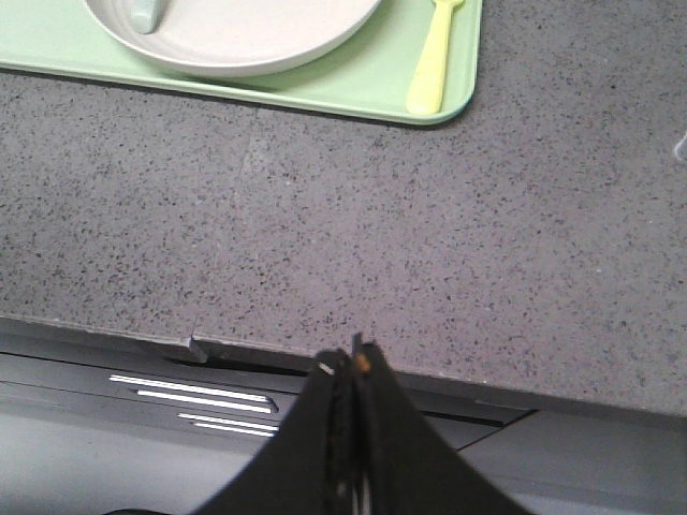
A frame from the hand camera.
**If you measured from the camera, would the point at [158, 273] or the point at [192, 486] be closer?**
point at [158, 273]

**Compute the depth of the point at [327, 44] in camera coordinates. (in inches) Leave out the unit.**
13.9

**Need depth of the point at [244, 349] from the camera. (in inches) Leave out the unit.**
11.3

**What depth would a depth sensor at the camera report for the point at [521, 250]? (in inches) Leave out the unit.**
12.1

